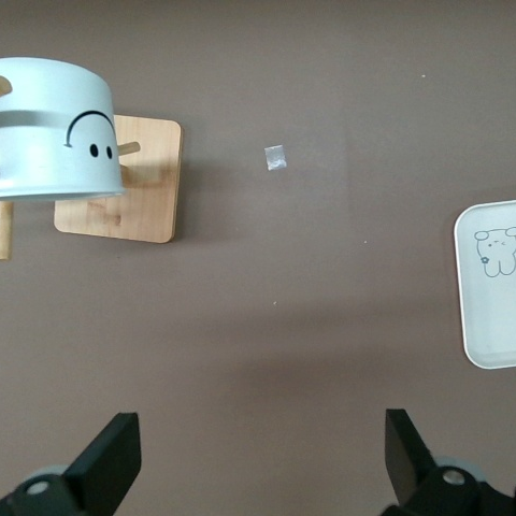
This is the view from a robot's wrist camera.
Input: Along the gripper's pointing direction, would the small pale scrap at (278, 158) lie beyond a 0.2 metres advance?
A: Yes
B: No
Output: A
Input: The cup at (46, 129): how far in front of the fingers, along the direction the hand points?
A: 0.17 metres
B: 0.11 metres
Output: B
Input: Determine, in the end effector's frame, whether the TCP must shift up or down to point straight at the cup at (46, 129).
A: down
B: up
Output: B
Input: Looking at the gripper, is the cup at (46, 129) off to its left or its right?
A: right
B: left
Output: B
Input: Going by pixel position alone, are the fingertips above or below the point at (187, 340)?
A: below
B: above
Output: A
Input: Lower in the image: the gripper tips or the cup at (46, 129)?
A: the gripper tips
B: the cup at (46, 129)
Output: A
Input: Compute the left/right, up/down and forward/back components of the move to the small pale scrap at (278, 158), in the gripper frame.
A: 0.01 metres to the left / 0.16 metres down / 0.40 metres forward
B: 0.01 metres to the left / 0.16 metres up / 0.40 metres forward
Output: B
